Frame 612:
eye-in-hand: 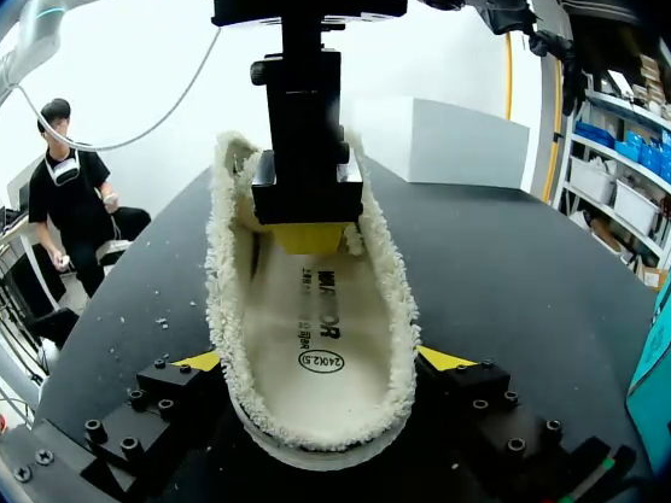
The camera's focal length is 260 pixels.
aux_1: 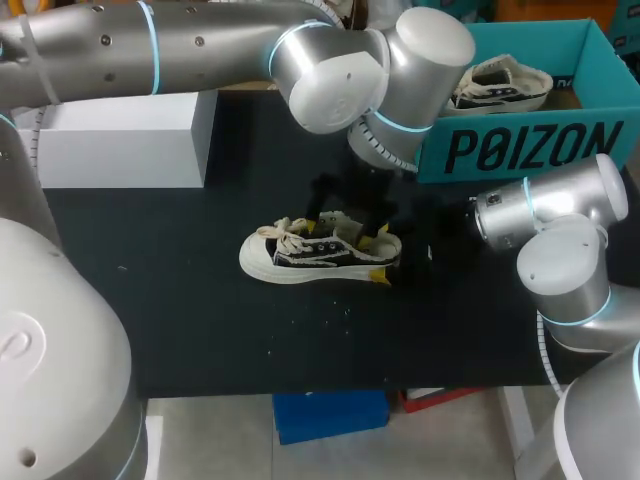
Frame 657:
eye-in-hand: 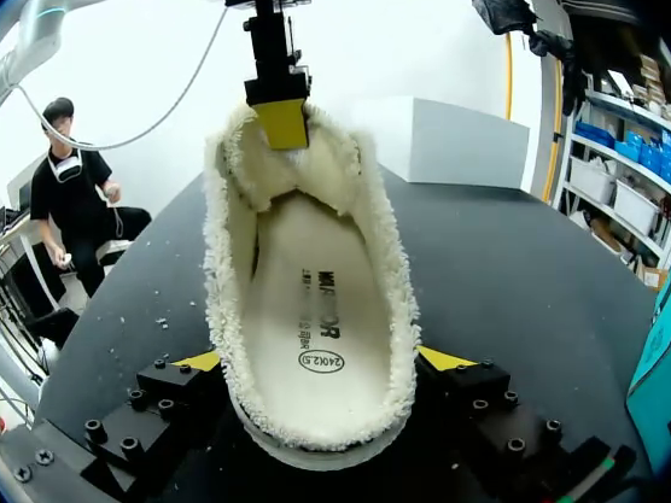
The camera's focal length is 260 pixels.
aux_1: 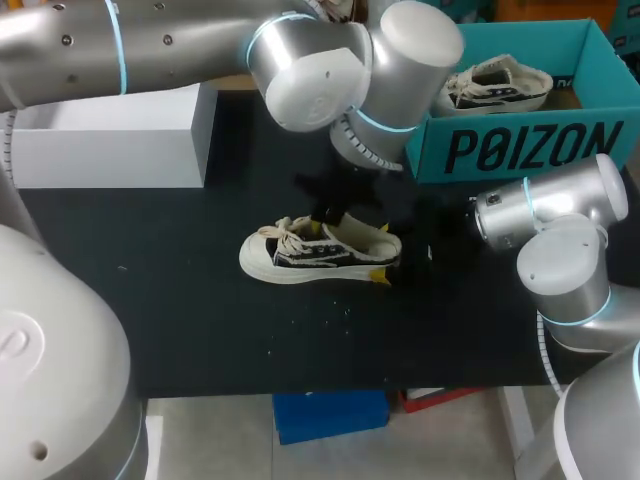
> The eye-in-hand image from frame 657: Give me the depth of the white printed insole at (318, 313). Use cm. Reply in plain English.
11.3 cm from the camera.
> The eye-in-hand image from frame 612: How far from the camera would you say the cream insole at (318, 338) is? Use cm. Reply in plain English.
I'd say 10.3 cm.
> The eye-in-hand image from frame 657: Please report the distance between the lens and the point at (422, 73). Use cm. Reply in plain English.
That's 127.8 cm.
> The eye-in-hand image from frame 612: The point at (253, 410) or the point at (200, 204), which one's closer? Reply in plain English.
The point at (253, 410) is closer.
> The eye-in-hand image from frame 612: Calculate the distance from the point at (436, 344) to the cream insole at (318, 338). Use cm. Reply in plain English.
Roughly 7.1 cm.
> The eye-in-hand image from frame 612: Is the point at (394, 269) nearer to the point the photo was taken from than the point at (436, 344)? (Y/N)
Y
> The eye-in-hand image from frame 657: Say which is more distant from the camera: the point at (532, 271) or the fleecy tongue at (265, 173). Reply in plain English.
The farther one is the point at (532, 271).
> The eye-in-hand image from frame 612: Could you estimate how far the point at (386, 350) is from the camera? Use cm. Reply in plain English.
I'd say 9.3 cm.
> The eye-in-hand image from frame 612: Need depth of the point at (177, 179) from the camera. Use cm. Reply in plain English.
Close to 134.7 cm.
